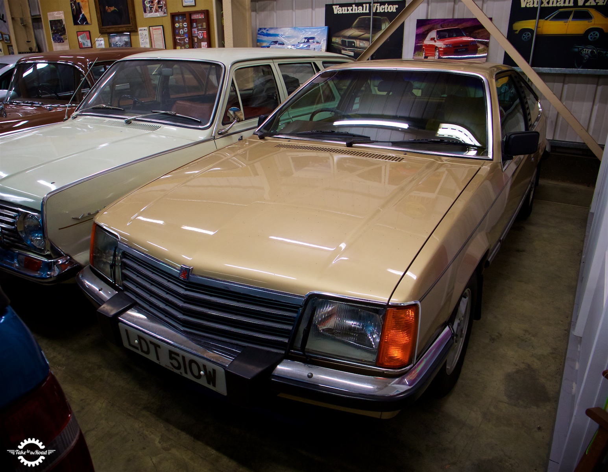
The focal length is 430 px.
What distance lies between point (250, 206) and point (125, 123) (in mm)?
2053

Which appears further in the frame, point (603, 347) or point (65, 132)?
point (65, 132)

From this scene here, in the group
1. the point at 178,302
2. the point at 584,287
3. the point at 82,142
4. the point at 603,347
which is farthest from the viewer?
the point at 82,142

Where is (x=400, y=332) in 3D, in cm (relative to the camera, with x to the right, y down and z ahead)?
(31, 31, 141)

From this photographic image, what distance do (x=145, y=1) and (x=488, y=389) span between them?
27.9ft

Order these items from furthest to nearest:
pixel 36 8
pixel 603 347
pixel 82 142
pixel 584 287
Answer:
pixel 36 8, pixel 82 142, pixel 584 287, pixel 603 347

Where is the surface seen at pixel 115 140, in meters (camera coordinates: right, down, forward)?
(-1.31, -0.66, 3.02)

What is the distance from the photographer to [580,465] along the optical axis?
125cm

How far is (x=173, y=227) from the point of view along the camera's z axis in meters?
1.77

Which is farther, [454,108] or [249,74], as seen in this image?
[249,74]

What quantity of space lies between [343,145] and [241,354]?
144 centimetres

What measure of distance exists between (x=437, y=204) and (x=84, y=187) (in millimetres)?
1889

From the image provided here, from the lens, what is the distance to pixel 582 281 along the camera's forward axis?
9.20ft

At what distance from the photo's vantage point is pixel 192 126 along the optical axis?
315cm

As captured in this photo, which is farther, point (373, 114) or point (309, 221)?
point (373, 114)

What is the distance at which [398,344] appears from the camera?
142 centimetres

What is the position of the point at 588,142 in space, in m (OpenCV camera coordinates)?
(2.97, -0.97, 4.54)

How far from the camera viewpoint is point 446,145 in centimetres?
237

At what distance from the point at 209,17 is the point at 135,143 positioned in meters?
5.09

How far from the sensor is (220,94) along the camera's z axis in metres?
3.23

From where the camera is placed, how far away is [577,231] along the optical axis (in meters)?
3.92

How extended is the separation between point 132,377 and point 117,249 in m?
0.80

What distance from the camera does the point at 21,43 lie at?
9.82 meters
